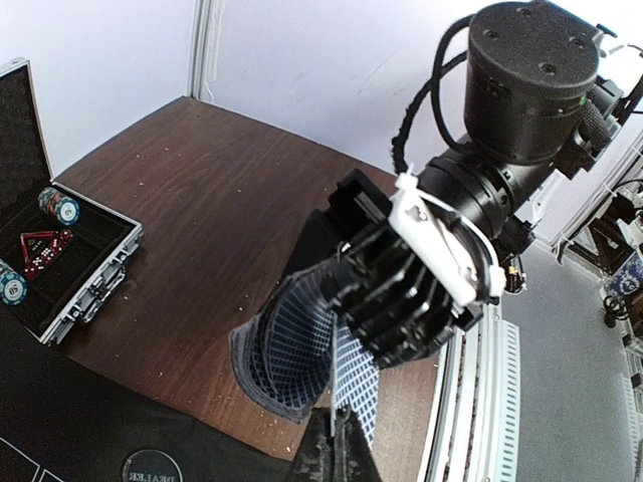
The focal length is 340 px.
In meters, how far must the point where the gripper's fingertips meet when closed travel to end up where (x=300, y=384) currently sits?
0.052

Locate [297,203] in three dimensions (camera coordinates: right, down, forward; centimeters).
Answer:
(-5.7, -8.2, 57.4)

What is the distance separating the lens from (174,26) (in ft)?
1.872

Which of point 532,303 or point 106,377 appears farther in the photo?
point 532,303

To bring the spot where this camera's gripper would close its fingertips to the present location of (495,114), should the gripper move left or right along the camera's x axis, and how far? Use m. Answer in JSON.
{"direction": "right", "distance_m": 0.068}

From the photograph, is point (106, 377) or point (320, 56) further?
point (320, 56)

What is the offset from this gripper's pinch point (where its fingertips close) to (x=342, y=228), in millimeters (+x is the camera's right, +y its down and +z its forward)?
(4, -63, 69)

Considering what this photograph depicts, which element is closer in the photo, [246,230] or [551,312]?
[246,230]

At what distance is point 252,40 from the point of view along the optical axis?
2.178 ft

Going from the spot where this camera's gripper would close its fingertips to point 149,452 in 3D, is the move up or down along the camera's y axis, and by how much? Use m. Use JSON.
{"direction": "down", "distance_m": 0.145}

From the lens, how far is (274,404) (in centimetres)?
13.5

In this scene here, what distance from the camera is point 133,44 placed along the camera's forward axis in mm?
492

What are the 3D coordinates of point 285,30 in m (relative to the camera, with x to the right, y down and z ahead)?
(-0.098, -0.480, 0.626)

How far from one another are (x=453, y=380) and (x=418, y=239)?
0.408m

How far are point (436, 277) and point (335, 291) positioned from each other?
0.029 meters

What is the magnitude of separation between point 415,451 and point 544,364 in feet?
0.977

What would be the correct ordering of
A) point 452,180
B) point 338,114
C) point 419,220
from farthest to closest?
1. point 338,114
2. point 452,180
3. point 419,220

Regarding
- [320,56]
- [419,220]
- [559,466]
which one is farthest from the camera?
[320,56]

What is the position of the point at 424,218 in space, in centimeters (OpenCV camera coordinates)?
(3.0, -1.0, 10.4)

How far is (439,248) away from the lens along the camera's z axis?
0.095 metres

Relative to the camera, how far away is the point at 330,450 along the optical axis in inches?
3.01

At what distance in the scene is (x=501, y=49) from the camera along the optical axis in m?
0.101

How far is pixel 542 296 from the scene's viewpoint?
23.37 inches

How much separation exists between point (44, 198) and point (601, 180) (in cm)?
104.9

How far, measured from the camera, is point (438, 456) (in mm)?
346

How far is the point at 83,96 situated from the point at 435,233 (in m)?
0.640

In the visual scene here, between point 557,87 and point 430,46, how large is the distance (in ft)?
1.942
